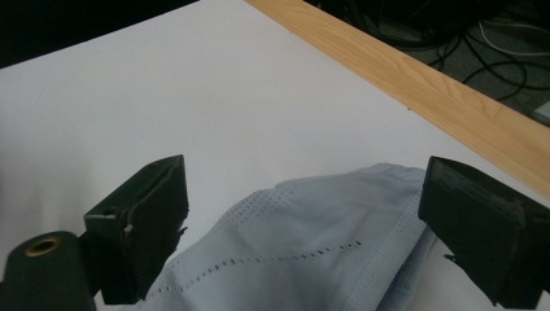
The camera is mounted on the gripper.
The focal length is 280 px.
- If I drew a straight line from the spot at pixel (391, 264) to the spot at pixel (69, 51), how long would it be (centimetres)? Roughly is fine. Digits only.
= 50
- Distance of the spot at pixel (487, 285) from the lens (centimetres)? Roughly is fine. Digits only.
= 7
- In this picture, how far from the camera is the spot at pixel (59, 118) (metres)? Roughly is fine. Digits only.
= 0.32
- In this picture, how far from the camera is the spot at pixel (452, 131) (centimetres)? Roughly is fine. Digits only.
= 28
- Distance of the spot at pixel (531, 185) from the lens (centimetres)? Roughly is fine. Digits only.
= 23
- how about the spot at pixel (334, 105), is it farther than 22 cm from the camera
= Yep
